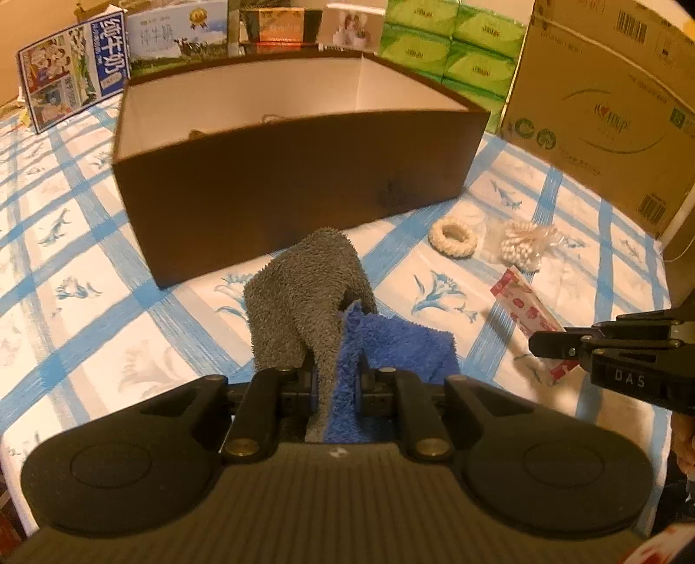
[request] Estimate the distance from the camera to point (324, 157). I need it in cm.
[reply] Roughly 22.5 cm.
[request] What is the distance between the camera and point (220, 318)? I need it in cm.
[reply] Roughly 22.6 cm.
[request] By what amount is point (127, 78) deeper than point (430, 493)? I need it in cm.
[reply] Roughly 51.6 cm.
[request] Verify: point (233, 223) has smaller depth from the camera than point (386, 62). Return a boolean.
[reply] True
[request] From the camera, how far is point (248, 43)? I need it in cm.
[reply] Roughly 58.6 cm.
